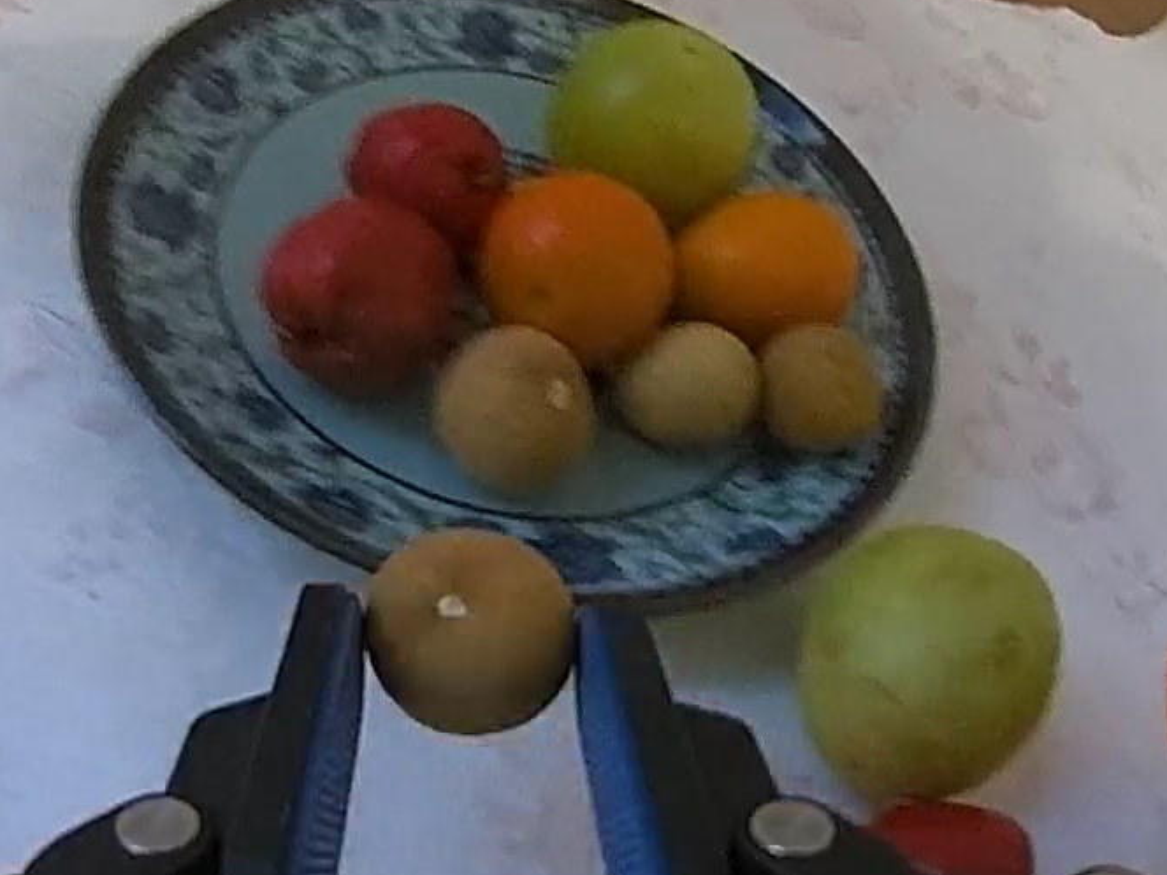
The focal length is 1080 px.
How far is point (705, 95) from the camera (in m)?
0.206
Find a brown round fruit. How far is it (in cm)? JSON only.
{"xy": [468, 629], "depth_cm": 11.4}
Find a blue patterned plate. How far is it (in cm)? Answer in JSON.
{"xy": [152, 225], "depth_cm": 19.9}
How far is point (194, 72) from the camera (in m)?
0.224
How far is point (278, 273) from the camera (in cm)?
17.4
